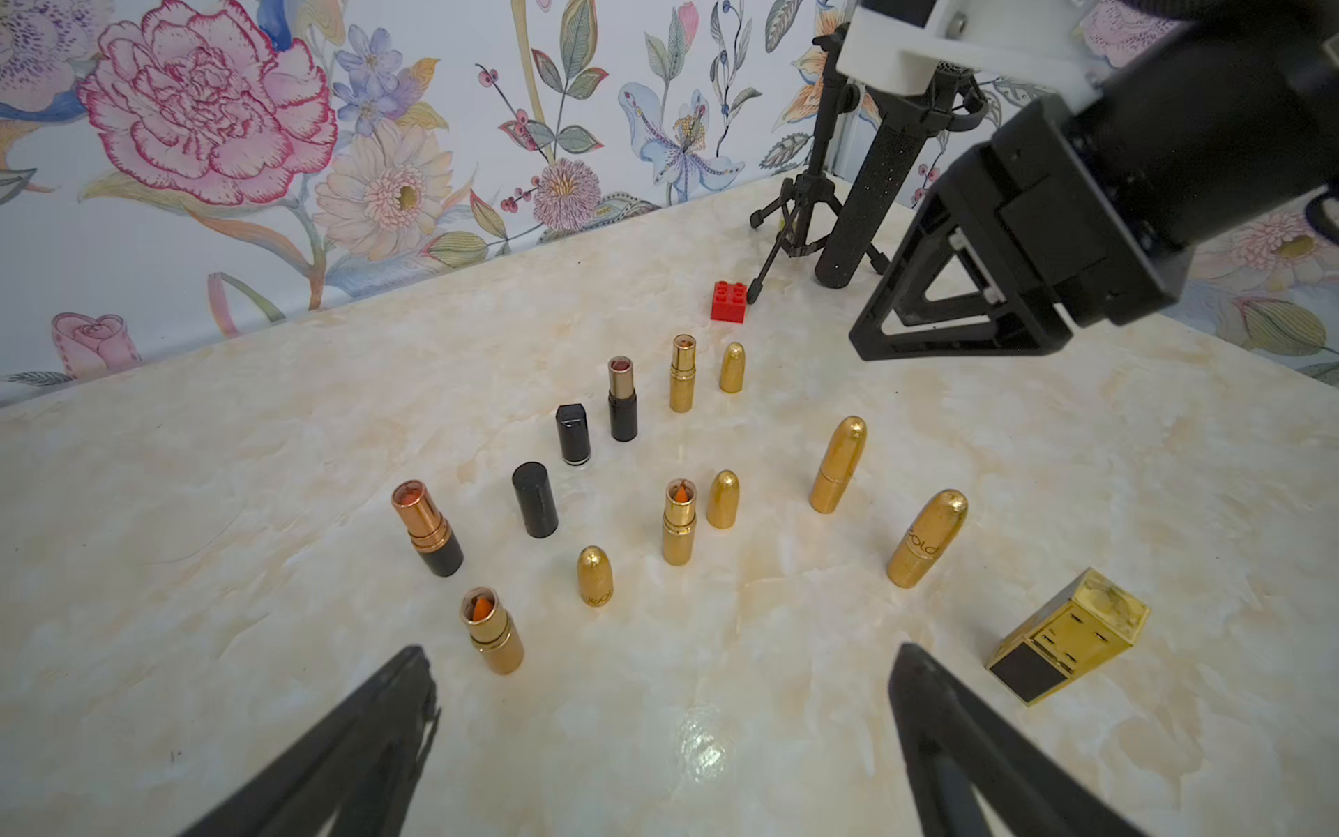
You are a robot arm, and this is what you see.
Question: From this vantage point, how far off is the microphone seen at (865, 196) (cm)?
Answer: Looks like 42.9 centimetres.

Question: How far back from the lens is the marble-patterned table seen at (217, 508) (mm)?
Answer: Estimated at 305 millimetres.

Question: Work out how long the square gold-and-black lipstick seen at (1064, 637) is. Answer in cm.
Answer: I'd guess 7.4 centimetres.

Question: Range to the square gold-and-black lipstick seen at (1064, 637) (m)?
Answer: Depth: 0.207 metres.

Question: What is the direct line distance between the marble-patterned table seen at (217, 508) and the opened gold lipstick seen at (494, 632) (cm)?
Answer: Roughly 23.5 centimetres.

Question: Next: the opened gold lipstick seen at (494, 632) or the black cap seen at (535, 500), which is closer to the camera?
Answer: It looks like the opened gold lipstick is nearer.

